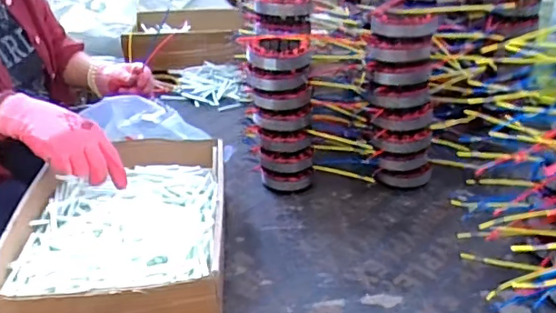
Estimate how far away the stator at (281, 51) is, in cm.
70.4
